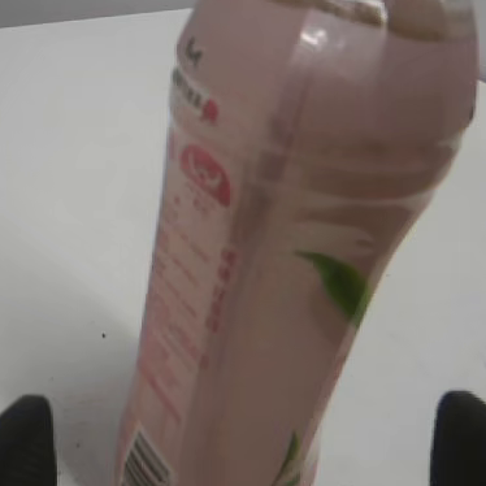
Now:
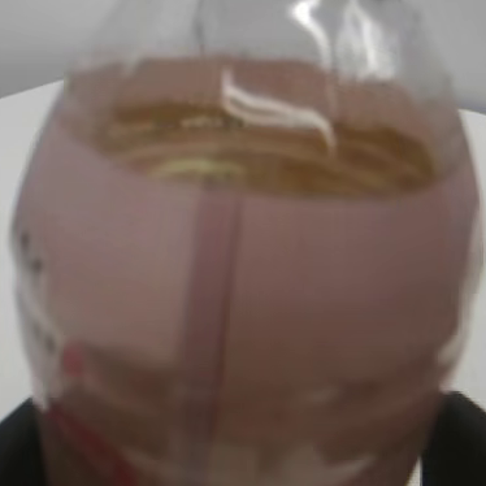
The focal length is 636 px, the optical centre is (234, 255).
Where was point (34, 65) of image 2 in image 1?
out of view
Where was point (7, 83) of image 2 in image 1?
[114, 7]
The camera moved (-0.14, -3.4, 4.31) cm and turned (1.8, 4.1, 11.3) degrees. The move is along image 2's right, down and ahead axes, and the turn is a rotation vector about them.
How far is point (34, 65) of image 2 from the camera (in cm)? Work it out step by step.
Match in image 1: out of view, so can't triangulate
Depth ≈ 52.6 cm
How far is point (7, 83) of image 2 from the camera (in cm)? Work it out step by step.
Match in image 1: (114, 7)
Lens distortion: small
With the camera's turn undone = (114, 7) rotated by (-1.8, -4.1, -11.3) degrees = (23, 58)
Shift in y = 58 − 83 = -25 px
Pixels from centre = 58 − 255 = -197 px
Depth = (focal length × move down − pixels from centre × move ahead) ÷ shift = (636 × (-3.4) − (-197) × 4.31) ÷ (-25) = (-2162.4 − (-849.07)) ÷ (-25) = -1313.33 ÷ (-25) = 52.5 cm
